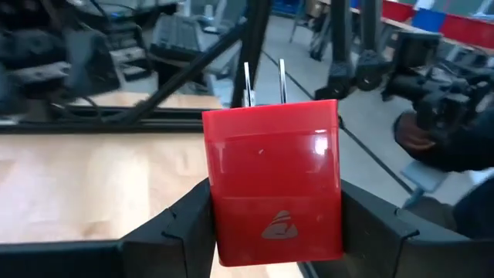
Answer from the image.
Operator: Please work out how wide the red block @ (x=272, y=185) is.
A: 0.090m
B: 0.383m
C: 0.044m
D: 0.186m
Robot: C
